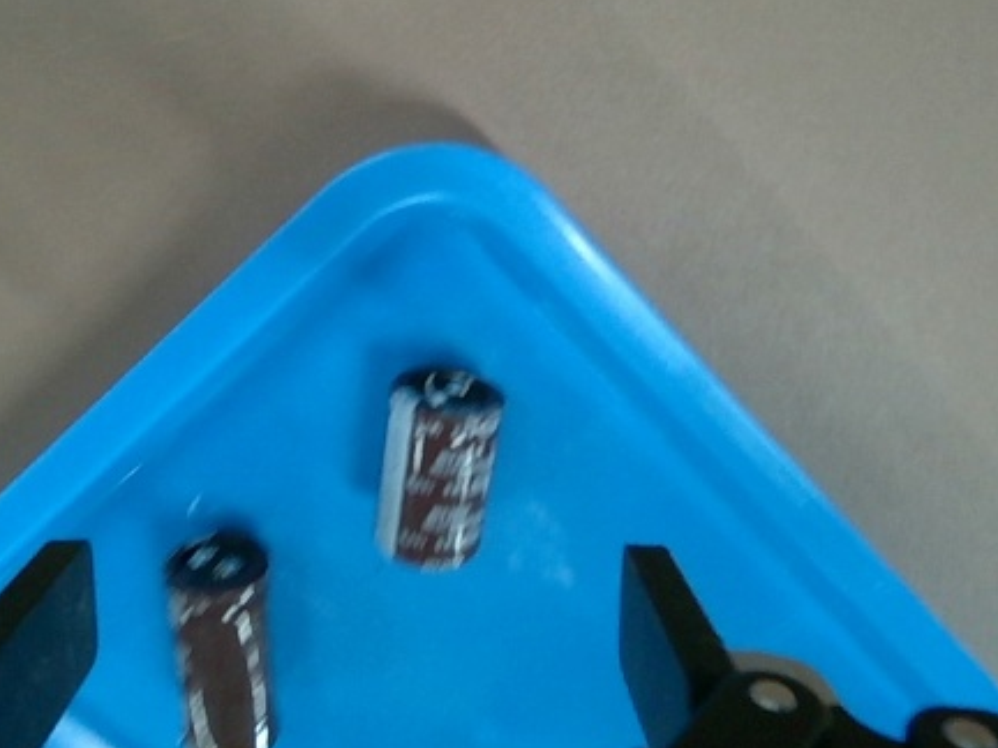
What translation, sideways and vertical only, points the jaws at the blue tray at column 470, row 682, in inches? Reply in plain English.
Answer:
Roughly 1.1 inches right and 3.3 inches down.
What translation, sideways and vertical only, points the jaws at the capacitor at column 444, row 407, in inches? Reply in plain English.
Answer:
Roughly 0.7 inches right and 0.7 inches up.
With 1 inch more along my pointing direction, would I still be short of the capacitor at column 444, row 407? Answer yes or no.
Answer:
Yes
What depth would a depth sensor at the camera report for the blue tray, in inches? Reply in plain English.
Answer:
The camera is 11.2 inches from the blue tray.
